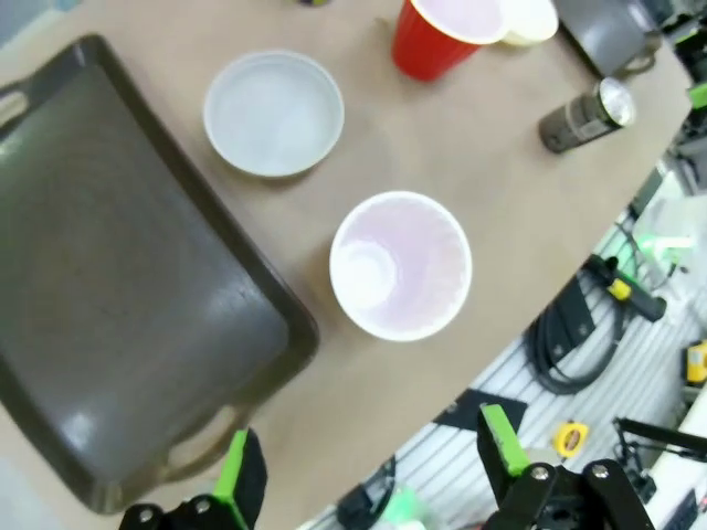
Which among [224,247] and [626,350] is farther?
[626,350]

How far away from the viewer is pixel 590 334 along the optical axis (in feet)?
1.896

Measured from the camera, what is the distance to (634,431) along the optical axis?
1.552 feet

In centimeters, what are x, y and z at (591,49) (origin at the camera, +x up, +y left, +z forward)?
(32.2, -34.6, 44.5)

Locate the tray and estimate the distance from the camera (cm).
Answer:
(112, 287), 30.4 cm

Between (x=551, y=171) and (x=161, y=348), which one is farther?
(x=551, y=171)

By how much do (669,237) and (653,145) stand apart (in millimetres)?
230

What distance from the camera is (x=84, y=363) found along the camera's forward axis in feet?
0.965

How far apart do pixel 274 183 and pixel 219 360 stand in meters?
0.162

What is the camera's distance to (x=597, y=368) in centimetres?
58.9

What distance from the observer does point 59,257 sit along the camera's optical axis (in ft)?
0.959

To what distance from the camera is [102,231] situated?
0.997ft

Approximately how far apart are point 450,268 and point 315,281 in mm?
125

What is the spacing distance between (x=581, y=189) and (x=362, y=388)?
34.5 centimetres

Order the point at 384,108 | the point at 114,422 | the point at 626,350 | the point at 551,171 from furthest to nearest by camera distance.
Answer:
the point at 626,350
the point at 551,171
the point at 384,108
the point at 114,422

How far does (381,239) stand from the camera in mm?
343

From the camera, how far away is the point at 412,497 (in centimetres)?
50.2

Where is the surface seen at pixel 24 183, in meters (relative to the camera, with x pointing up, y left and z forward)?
(0.084, 0.315, 0.285)
